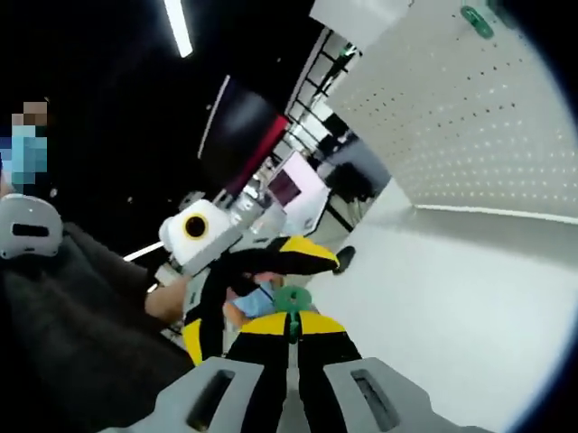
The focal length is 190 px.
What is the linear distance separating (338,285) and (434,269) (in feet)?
0.92

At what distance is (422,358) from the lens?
0.609 feet

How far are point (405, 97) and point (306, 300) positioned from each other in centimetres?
33.4

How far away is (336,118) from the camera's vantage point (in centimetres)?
264.5

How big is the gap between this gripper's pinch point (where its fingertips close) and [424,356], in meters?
0.25

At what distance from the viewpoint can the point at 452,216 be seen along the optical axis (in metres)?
0.32

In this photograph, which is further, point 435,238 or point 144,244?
point 144,244

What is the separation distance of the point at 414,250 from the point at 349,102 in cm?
35.8

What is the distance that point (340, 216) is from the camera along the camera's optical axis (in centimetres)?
103.1

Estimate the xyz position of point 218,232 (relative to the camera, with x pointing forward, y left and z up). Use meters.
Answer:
(0.191, 0.078, -0.009)

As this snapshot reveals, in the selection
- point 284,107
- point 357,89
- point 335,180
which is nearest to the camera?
point 357,89

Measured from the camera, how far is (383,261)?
1.431 feet

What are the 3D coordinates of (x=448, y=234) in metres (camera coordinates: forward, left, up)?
(0.306, -0.330, -0.024)

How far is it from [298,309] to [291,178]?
85.2cm

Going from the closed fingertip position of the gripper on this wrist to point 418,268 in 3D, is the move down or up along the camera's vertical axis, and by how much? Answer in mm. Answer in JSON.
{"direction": "down", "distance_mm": 38}

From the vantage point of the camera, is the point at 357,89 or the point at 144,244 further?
the point at 144,244

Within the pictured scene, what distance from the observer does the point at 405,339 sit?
0.785ft

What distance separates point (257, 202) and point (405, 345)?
16.514ft

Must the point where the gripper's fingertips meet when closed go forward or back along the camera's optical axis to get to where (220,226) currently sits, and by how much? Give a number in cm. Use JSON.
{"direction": "forward", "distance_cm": 6.5}

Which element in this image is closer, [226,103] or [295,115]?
[226,103]

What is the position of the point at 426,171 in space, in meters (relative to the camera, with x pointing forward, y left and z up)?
(0.327, -0.289, 0.111)

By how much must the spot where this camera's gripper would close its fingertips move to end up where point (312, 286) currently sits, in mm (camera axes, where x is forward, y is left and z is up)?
(487, -54, -155)

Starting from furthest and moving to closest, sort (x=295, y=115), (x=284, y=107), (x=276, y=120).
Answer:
(x=295, y=115) > (x=284, y=107) > (x=276, y=120)

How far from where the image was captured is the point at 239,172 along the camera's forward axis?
896mm

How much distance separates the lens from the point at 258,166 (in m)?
0.83

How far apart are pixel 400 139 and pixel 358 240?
1.178 feet

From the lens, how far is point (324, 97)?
13.067 feet
